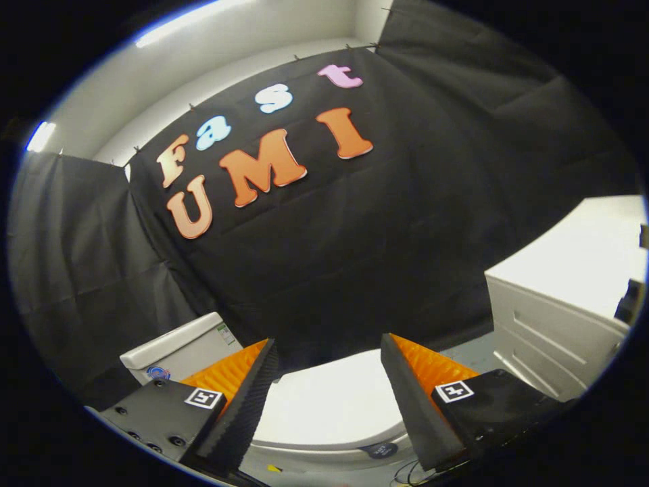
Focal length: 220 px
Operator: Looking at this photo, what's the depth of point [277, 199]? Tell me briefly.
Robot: The camera is 109.4 cm from point [277, 199].
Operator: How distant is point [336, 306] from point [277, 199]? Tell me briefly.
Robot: I'd say 72.3 cm.
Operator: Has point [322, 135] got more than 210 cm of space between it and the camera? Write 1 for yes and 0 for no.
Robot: 0
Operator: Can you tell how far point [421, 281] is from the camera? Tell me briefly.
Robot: That's 105.8 cm.
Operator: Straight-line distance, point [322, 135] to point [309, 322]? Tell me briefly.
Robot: approx 119.7 cm
